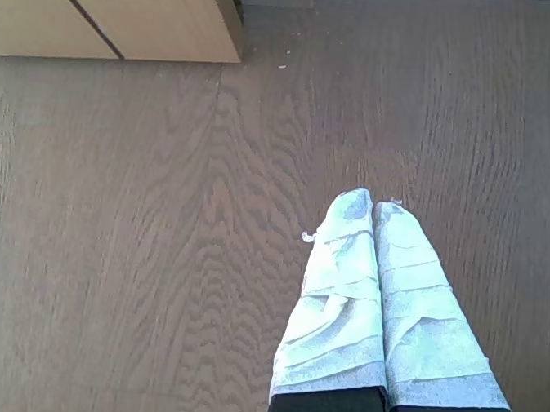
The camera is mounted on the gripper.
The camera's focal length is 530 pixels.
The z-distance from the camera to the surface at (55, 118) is 28.8 in.
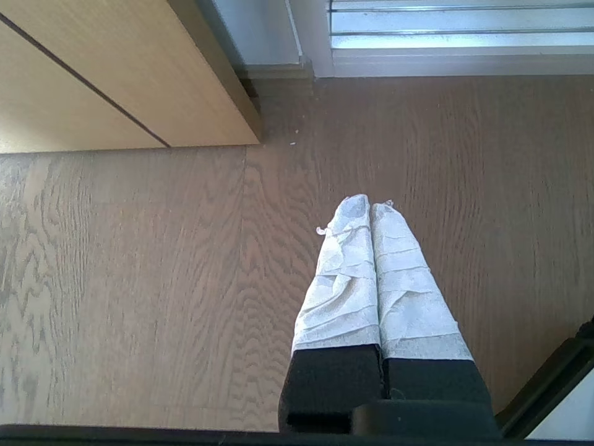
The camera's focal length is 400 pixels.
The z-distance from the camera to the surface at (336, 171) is 26.5 in.
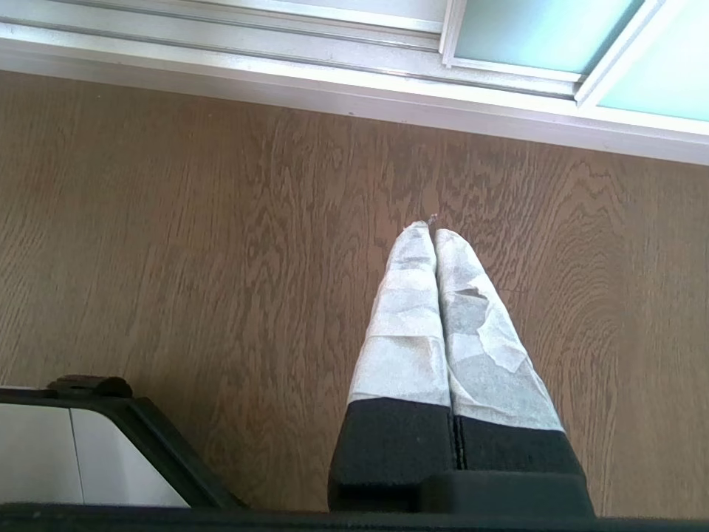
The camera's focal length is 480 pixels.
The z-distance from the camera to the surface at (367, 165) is 26.8 in.
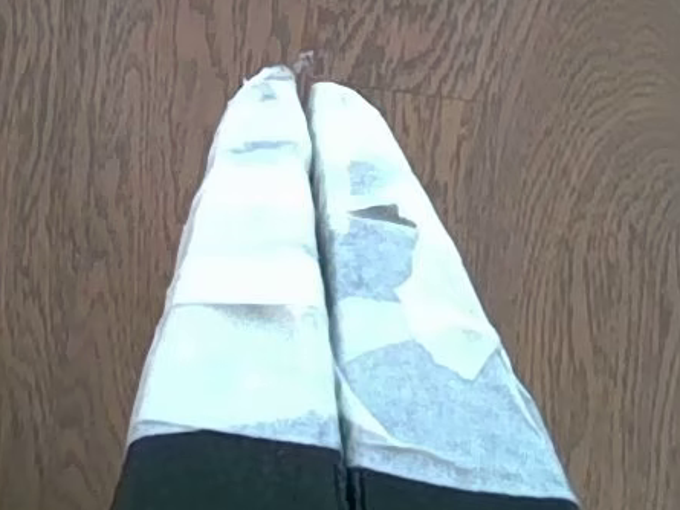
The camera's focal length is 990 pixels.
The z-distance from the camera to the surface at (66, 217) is 24.9 in.
